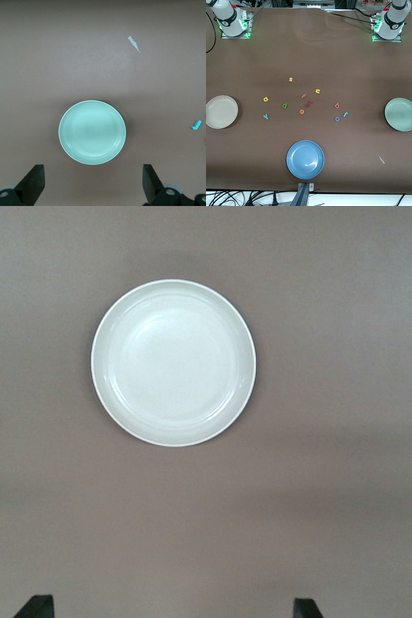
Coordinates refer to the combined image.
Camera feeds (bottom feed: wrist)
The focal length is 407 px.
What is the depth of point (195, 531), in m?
0.584
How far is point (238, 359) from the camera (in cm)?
50.4
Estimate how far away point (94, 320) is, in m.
0.494
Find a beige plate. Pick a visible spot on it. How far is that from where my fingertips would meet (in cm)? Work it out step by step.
Where the fingertips would meet: pixel (177, 606), depth ≈ 16.4 cm
Beige plate: pixel (172, 362), depth ≈ 50.9 cm
Forward = object depth − fingertip depth = 50.9 − 16.4 = 34.5 cm
Right of the fingertips ≈ -2.9 cm
Down from the fingertips ≈ -18.1 cm
Distance = √(forward² + right² + down²) = √(34.5² + (-2.9)² + (-18.1)²) = 39.1 cm
